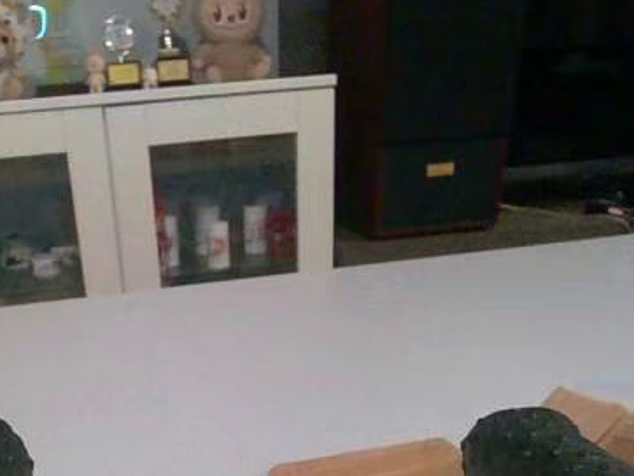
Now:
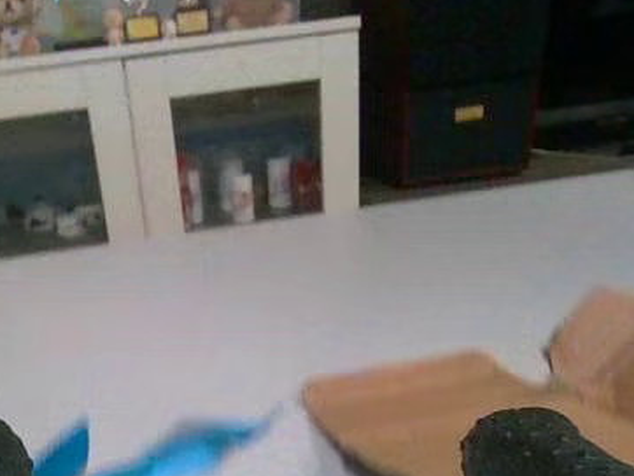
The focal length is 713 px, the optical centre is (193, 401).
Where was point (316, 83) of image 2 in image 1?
[292, 135]
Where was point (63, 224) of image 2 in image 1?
[39, 264]
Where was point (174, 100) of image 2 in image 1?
[153, 148]
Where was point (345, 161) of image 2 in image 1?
[320, 212]
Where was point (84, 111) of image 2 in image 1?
[64, 156]
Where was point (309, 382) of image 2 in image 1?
[275, 469]
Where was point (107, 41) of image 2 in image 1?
[89, 86]
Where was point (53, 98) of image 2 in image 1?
[32, 142]
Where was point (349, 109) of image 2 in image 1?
[325, 162]
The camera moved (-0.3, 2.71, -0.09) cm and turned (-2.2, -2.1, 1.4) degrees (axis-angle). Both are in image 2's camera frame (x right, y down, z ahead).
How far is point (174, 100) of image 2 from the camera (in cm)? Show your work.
In image 1: (153, 148)
Lens distortion: small
With the camera's turn undone = (153, 148) rotated by (2.2, 2.1, -1.4) degrees = (172, 118)
Shift in y = 118 - 100 = 18 px
Pixels from centre = 118 - 401 = -283 px
Depth = (focal length · move down - pixels from centre · move ahead) / shift = (713 · 2.71 - (-283) · (-0.09)) / 18 = (1932.23 - 25.47) / 18 = 1906.76 / 18 = 105.9 cm
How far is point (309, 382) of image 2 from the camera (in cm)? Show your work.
In image 1: (275, 469)
Lens distortion: small
With the camera's turn undone = (275, 469) rotated by (2.2, 2.1, -1.4) degrees = (303, 439)
Shift in y = 439 - 382 = 57 px
Pixels from centre = 439 - 401 = 38 px
Depth = (focal length · move down - pixels from centre · move ahead) / shift = (713 · 2.71 - 38 · (-0.09)) / 57 = (1932.23 - (-3.42)) / 57 = 1935.65 / 57 = 34.0 cm
